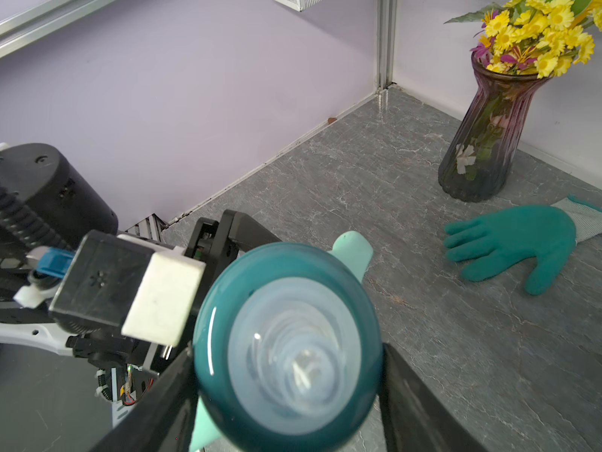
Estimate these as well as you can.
Looking at this photo, what's the depth of the spot at (371, 89)? Answer: The scene depth at the spot at (371, 89) is 71.5cm.
distance from the spot at (371, 89) to the spot at (316, 152)? Answer: The real-world distance between the spot at (371, 89) and the spot at (316, 152) is approximately 26.3cm.
For the spot at (372, 391) and the spot at (237, 45), whose distance to the camera is larger? Answer: Of the pair the spot at (372, 391) and the spot at (237, 45), the one farther out is the spot at (237, 45).
Distance of the spot at (566, 98) relative to the spot at (497, 431)? Answer: The distance separating the spot at (497, 431) and the spot at (566, 98) is roughly 46.1cm.
Checking: how far is the spot at (237, 45) from the spot at (269, 54)? Answer: The direct distance between the spot at (237, 45) and the spot at (269, 54) works out to 7.2cm.
Seen from the camera, which is farther off, the spot at (497, 431) or the spot at (269, 54)? Answer: For the spot at (497, 431) versus the spot at (269, 54), the deeper object is the spot at (269, 54).
Relative to the camera, is the spot at (316, 152) farther off than the spot at (566, 98)? Answer: yep
